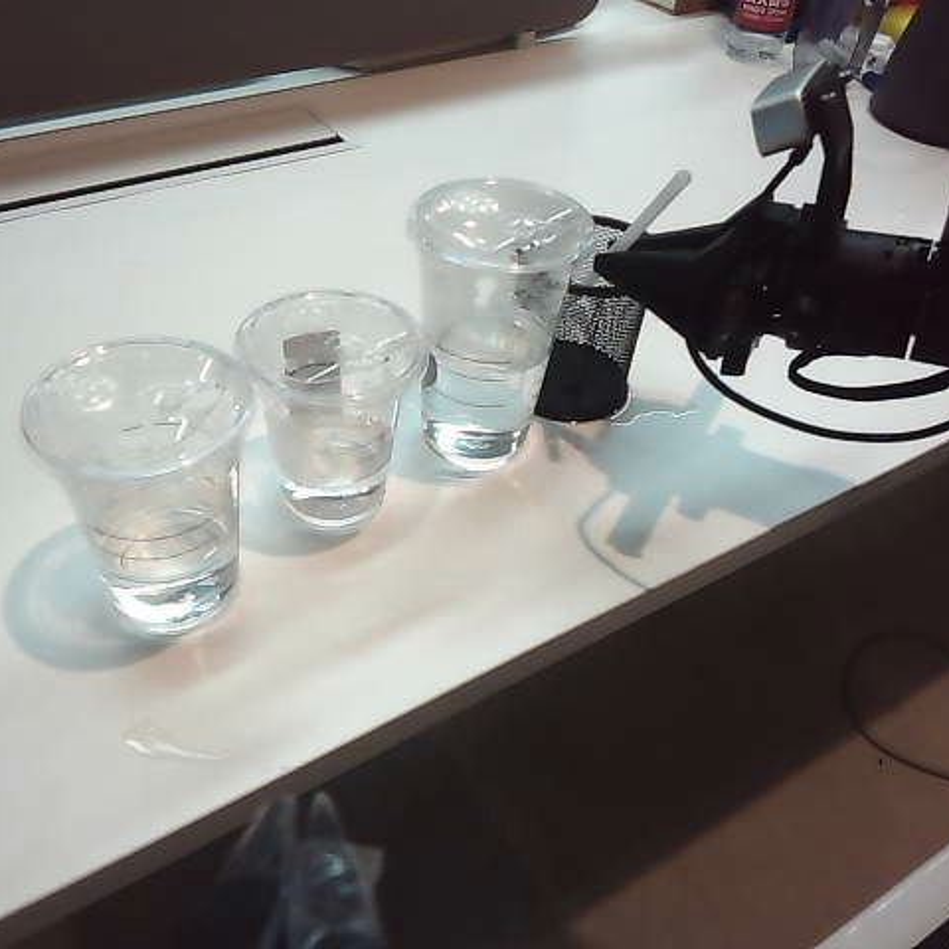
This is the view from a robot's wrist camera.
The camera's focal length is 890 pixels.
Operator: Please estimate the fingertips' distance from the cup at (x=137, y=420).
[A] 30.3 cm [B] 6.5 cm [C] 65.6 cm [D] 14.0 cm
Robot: A
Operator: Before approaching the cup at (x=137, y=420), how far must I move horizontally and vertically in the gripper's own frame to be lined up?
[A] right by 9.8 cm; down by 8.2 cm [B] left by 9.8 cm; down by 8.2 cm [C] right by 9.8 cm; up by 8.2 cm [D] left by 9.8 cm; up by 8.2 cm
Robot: B
